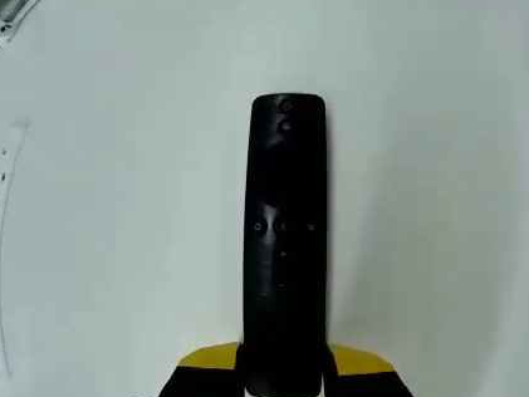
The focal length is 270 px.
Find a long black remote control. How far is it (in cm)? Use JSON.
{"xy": [283, 354], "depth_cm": 10.1}
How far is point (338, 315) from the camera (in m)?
0.122
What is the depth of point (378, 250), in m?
0.124
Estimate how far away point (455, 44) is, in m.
0.136
